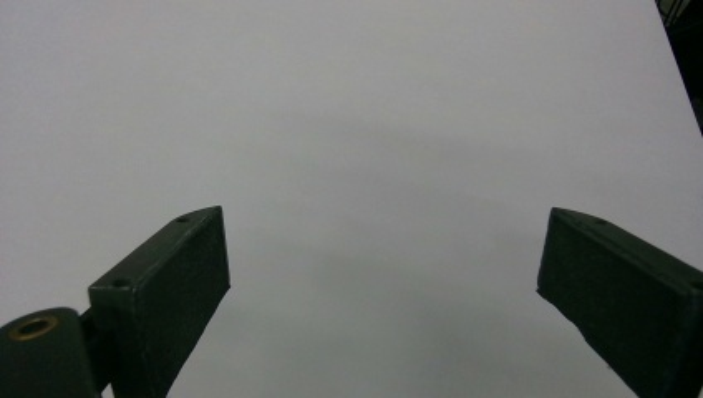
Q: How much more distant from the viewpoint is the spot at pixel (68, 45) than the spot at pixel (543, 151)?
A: 1 inch.
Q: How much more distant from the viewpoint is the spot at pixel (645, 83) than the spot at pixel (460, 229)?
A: 2 inches.
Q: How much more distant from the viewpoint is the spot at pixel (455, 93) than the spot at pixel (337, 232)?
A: 2 inches.
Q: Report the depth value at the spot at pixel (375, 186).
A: 6 inches.
